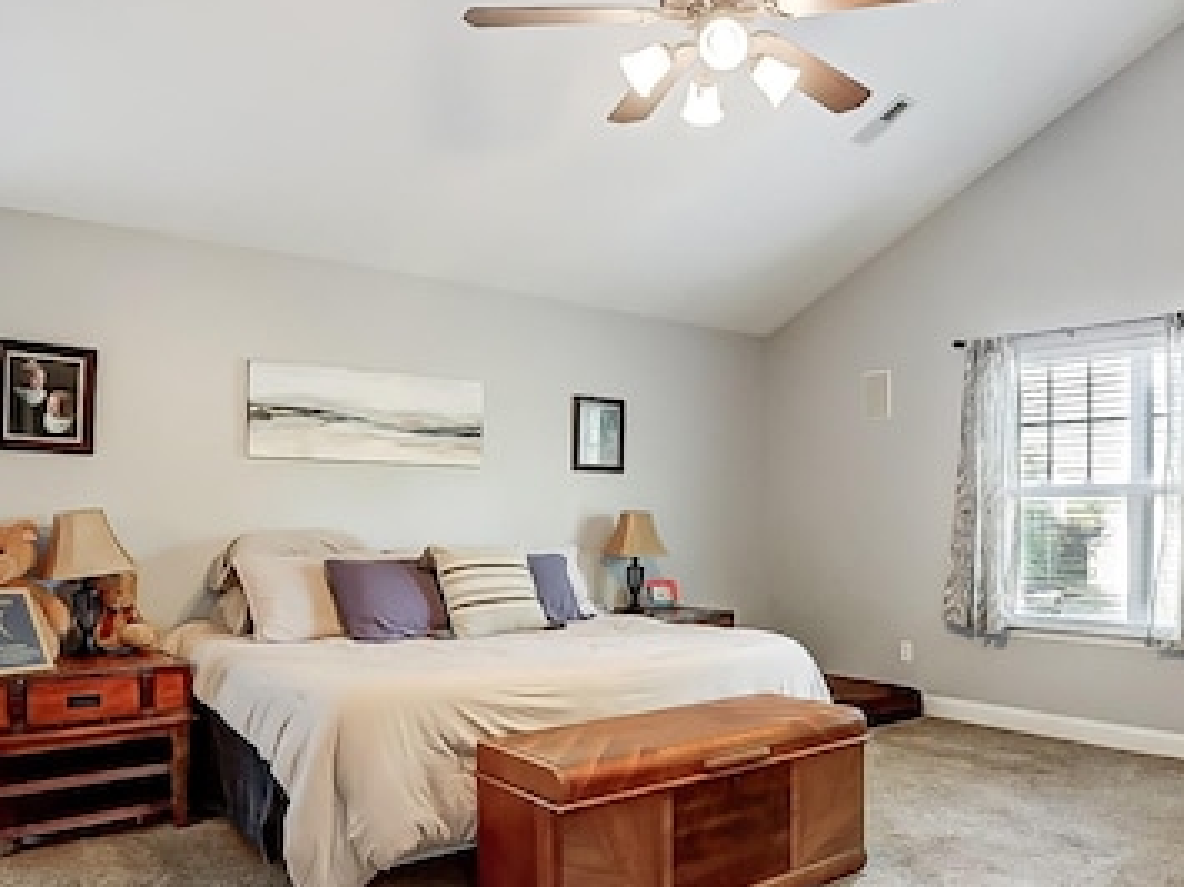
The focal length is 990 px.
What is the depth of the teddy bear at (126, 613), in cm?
384.9
